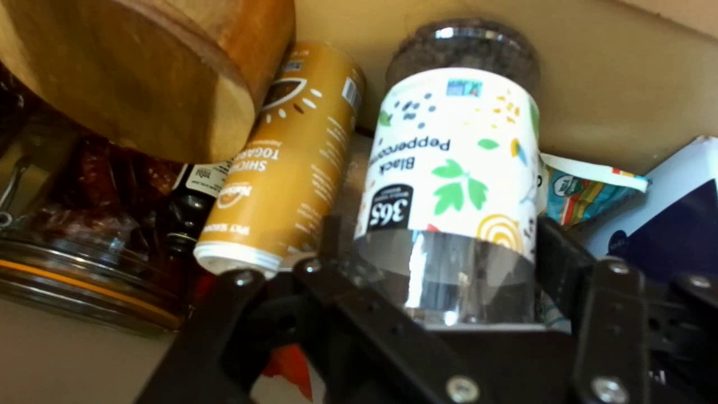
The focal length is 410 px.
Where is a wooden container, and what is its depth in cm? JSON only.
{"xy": [185, 73], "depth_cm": 13.8}
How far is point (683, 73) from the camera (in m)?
0.17
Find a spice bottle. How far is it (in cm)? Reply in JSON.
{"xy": [449, 163], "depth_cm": 13.1}
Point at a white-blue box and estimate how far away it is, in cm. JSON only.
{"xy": [673, 208], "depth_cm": 20.6}
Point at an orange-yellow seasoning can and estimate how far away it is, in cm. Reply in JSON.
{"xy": [297, 151], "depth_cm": 17.1}
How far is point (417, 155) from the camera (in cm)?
13.6
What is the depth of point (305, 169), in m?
0.17
